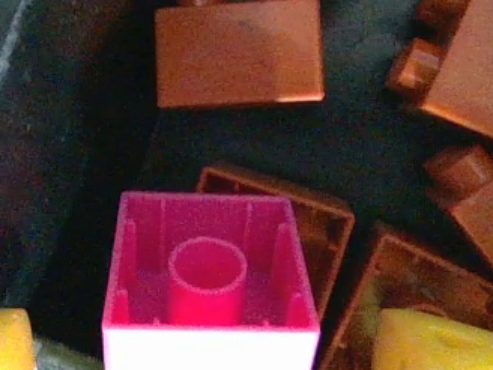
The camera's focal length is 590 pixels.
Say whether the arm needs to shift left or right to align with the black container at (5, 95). Left
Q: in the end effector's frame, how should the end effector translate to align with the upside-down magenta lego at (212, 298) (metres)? Right by 0.001 metres, up by 0.010 metres
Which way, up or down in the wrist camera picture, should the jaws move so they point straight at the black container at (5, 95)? Up
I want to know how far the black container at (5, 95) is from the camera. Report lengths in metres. 0.075 metres
